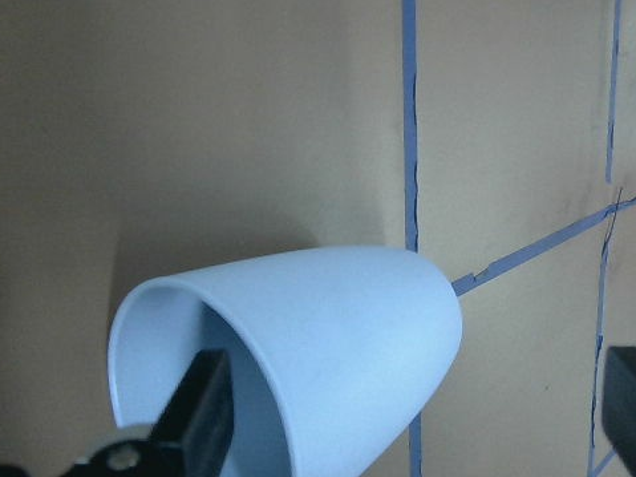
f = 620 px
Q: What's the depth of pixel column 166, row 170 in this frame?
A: 20.1 cm.
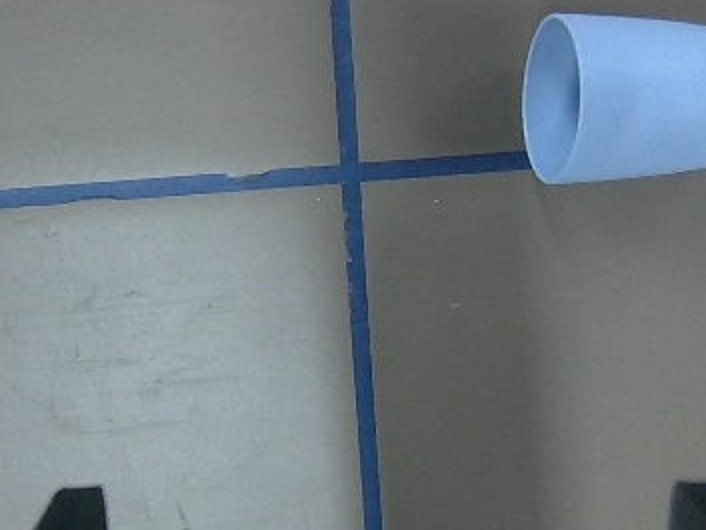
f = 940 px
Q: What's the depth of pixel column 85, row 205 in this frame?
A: 47.6 cm.
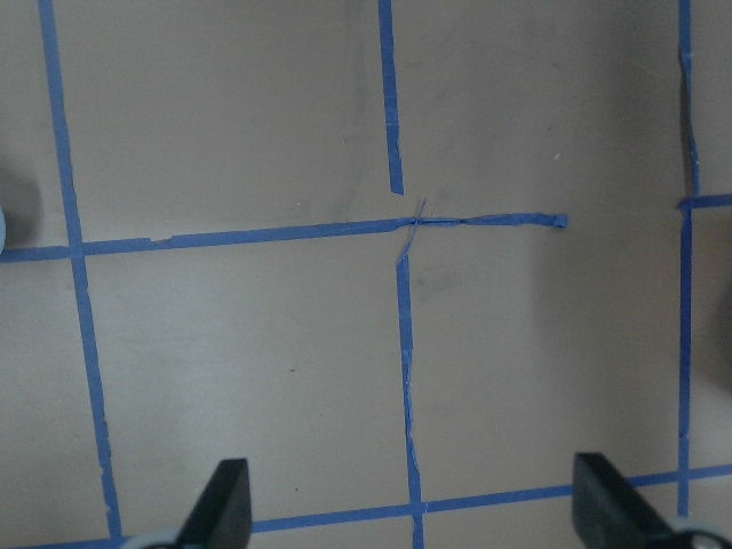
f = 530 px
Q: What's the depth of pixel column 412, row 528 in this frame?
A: 45.4 cm.
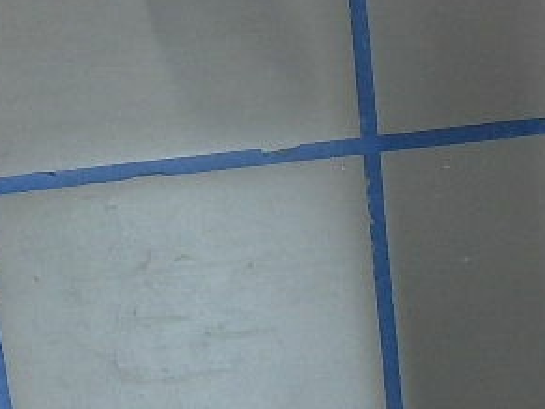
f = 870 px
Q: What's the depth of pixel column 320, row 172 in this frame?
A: 51.0 cm.
